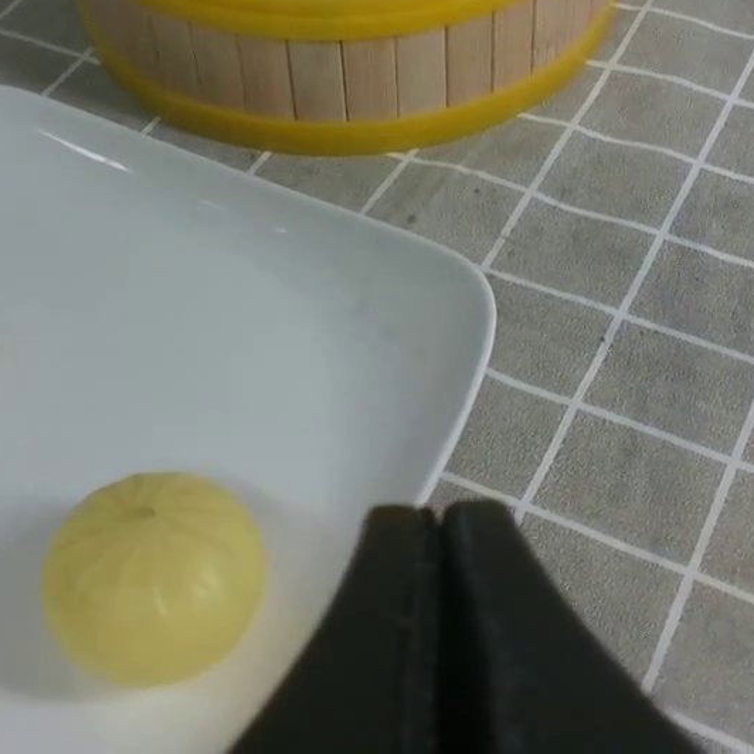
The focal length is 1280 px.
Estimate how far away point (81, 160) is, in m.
0.448
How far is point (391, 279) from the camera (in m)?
0.396
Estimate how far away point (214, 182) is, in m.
0.428
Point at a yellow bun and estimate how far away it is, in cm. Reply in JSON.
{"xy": [150, 577], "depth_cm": 30.4}
